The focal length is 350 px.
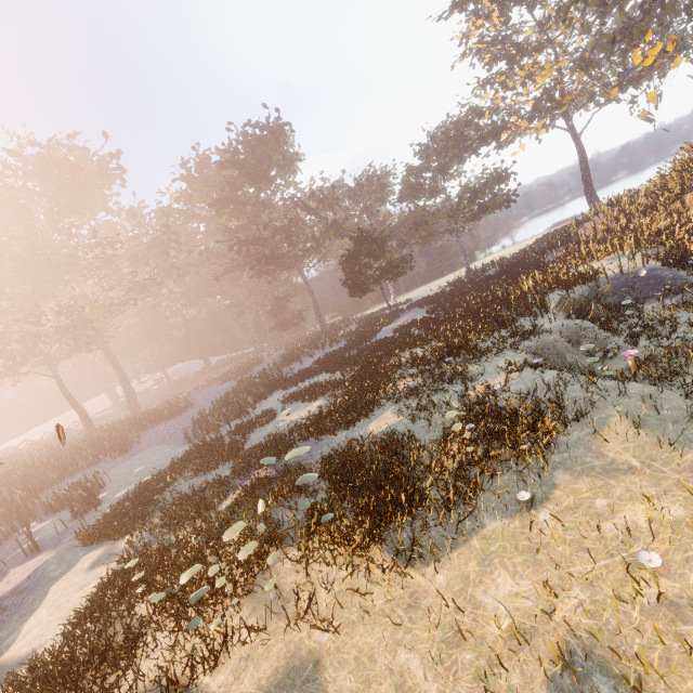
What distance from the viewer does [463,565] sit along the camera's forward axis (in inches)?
211

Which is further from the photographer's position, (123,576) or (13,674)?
(123,576)

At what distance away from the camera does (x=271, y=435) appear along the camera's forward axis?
14695mm

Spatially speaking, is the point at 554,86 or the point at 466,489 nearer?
the point at 466,489

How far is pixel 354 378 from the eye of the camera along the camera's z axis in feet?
57.8

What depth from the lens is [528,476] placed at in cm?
633

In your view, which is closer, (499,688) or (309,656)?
(499,688)

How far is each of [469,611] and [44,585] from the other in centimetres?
1324

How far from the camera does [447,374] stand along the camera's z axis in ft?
43.3

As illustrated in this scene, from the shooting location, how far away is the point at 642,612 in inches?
155

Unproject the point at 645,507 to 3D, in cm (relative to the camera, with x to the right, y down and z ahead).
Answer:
(401, 215, 464)

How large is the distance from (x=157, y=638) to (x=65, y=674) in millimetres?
1660

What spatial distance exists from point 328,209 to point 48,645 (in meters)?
45.7

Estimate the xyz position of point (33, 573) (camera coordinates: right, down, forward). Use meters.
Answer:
(-10.98, 7.94, 12.13)

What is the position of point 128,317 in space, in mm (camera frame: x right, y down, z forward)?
(-39375, -5178, 62531)

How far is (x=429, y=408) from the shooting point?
36.1ft

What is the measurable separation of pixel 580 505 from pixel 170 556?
9035 millimetres

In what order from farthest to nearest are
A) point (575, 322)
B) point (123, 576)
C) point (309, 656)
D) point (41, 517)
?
point (41, 517) → point (575, 322) → point (123, 576) → point (309, 656)

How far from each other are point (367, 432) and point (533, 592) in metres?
6.44

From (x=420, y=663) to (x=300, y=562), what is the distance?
3.00 metres

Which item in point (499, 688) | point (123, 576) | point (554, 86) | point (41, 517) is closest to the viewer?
point (499, 688)

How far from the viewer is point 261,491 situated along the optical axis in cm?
1007

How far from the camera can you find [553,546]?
5.01 m
